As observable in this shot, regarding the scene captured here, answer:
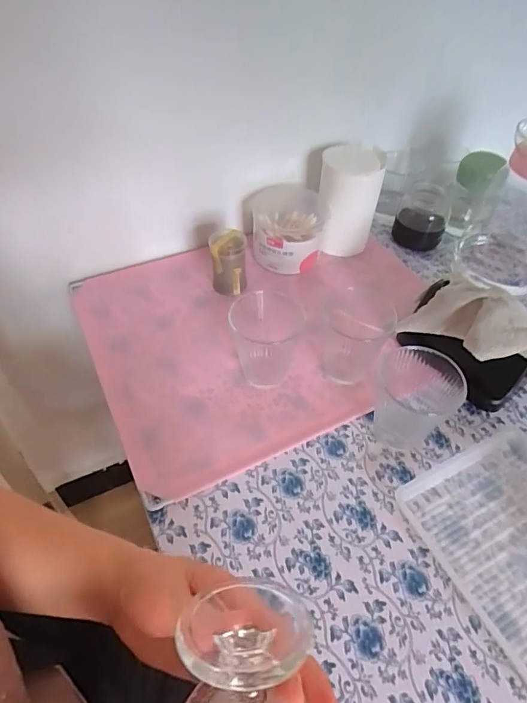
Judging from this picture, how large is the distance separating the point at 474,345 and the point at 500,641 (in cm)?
25.5

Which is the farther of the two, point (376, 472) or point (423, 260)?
point (423, 260)

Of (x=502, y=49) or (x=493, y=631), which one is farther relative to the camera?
(x=502, y=49)

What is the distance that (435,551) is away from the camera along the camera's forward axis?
0.380 metres

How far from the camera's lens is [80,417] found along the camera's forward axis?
785 millimetres

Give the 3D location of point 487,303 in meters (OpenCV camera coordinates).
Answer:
(0.226, -0.048, 0.444)

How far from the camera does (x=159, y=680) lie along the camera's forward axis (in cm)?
36.0

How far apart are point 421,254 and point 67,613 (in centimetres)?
61.7

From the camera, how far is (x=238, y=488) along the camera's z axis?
1.341 ft

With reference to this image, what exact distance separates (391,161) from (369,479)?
1.727ft

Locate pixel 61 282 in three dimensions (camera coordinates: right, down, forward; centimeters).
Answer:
(-25.8, -8.8, 56.2)

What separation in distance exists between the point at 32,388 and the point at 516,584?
2.305 ft

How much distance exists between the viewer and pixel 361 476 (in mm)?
423

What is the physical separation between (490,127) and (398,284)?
17.68 inches

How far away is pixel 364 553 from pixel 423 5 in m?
0.617

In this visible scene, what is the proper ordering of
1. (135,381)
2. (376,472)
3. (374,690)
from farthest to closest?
(135,381) > (376,472) > (374,690)

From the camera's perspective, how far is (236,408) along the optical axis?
0.466 m

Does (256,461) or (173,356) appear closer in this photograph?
(256,461)

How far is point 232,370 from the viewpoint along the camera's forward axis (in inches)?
19.54

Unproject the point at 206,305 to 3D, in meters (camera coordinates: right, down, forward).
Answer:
(-0.072, -0.059, 0.563)

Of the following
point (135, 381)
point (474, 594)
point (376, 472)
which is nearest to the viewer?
point (474, 594)

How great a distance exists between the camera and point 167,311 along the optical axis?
540 millimetres

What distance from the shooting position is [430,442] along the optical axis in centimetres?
44.9
